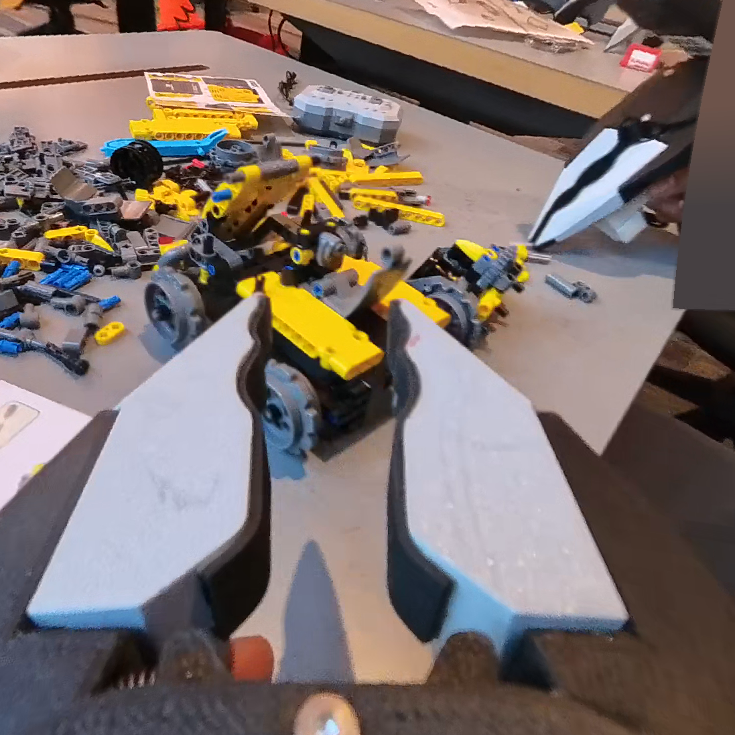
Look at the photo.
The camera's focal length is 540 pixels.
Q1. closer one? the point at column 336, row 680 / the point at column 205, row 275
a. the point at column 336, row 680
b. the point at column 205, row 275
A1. a. the point at column 336, row 680

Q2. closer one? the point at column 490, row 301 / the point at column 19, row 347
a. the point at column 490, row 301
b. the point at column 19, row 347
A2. b. the point at column 19, row 347

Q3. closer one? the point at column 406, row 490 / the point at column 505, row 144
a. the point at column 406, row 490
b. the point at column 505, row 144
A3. a. the point at column 406, row 490

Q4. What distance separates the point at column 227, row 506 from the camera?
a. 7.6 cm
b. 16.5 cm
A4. a. 7.6 cm

